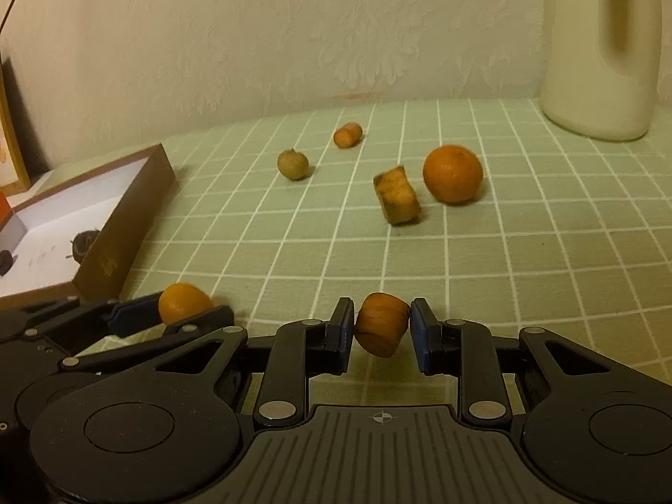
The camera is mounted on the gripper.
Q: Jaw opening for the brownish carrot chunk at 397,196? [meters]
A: 0.023 m
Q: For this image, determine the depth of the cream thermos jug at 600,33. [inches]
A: 9.4 in
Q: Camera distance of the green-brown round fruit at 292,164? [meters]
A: 0.296 m
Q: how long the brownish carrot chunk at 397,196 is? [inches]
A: 1.5 in
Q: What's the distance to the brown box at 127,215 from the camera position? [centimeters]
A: 25.1 cm
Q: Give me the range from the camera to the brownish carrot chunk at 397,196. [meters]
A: 0.225 m
